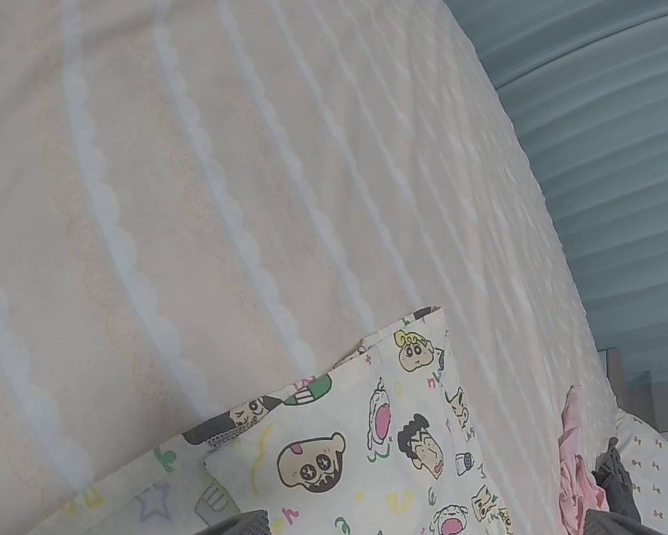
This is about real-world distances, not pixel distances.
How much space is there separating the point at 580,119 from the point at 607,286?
2.291 ft

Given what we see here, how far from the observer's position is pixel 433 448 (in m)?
0.27

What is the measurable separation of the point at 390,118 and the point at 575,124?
3.388ft

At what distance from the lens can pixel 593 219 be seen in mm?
1097

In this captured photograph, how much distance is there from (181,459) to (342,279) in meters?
0.18

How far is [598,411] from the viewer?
0.76m

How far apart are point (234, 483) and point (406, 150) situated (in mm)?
408

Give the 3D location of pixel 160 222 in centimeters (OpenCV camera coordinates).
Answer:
(-10.7, -3.0, 21.1)

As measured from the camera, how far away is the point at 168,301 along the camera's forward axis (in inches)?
7.77

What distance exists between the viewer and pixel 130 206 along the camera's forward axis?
7.94 inches

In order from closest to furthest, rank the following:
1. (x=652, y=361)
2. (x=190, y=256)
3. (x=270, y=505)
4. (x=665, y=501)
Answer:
(x=270, y=505) < (x=190, y=256) < (x=665, y=501) < (x=652, y=361)

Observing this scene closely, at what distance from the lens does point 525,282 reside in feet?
1.98

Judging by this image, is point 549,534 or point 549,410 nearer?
point 549,534

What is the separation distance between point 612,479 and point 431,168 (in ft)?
2.44

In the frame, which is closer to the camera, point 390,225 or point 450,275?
point 390,225

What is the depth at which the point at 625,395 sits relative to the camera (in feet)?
3.68

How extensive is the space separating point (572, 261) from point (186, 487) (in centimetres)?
150.9

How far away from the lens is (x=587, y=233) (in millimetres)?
1132

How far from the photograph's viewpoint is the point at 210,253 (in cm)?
22.5

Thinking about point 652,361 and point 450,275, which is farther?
point 652,361

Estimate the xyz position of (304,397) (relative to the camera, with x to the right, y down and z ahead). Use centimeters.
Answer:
(-2.2, 8.6, 22.0)

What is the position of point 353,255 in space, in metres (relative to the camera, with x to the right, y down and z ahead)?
(0.017, -0.011, 0.305)

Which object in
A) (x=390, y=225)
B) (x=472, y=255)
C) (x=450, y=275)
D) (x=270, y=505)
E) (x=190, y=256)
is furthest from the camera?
(x=472, y=255)
